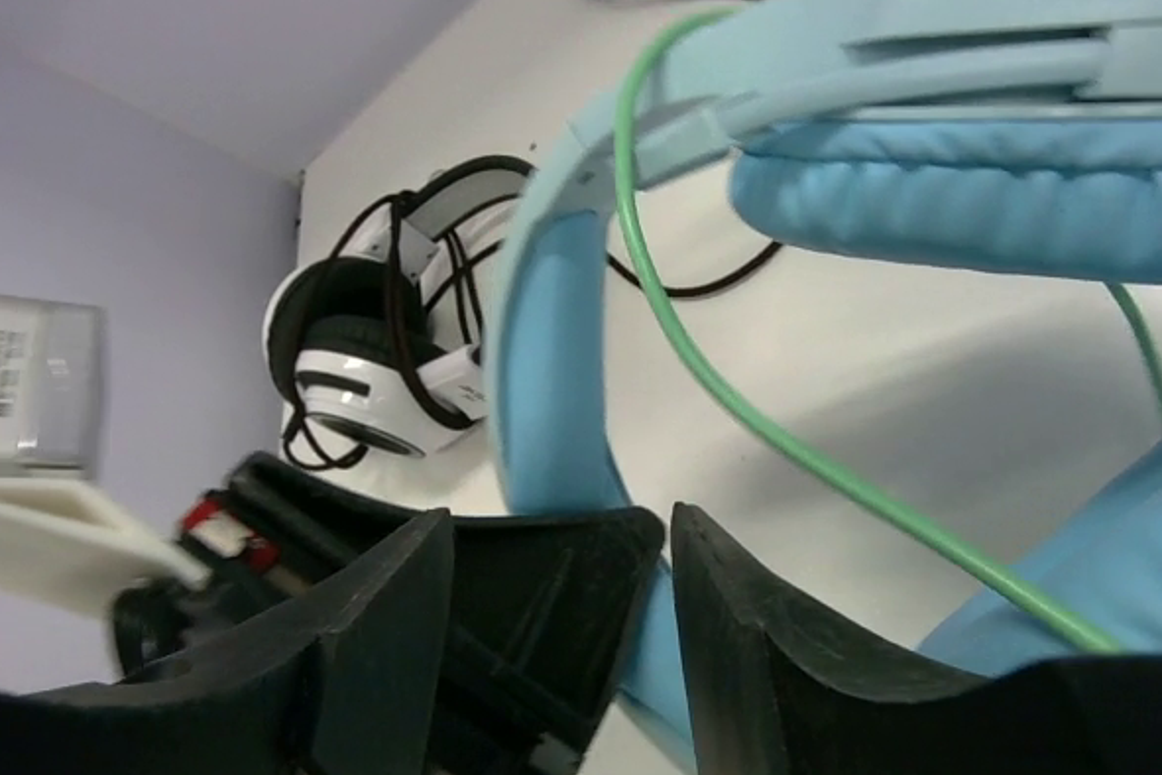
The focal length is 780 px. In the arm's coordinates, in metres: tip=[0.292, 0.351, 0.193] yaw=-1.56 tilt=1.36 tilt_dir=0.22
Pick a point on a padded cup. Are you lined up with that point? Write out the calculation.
Padded cup: at (978, 187)
Going straight down, the gripper lands at: (921, 623)
Gap right in the picture ≈ 0.082 m
Gap up in the picture ≈ 0.036 m
Picture right, in the arm's axes = (cos(yaw), sin(yaw)) = (cos(-1.56), sin(-1.56)) = (0.011, -1.000)
Picture up, in the arm's axes = (-sin(yaw), cos(yaw)) = (1.000, 0.011)
Move = gap right * picture right + gap up * picture up = 0.082 * (0.011, -1.000) + 0.036 * (1.000, 0.011) = (0.037, -0.082) m
Goal = tip + move = (0.292, 0.351) + (0.037, -0.082) = (0.329, 0.269) m
Distance to move = sqrt(0.037^2 + (-0.082)^2) = 0.090 m
Lined up (within 0.02 m)? 0.090 >= 0.02, so no
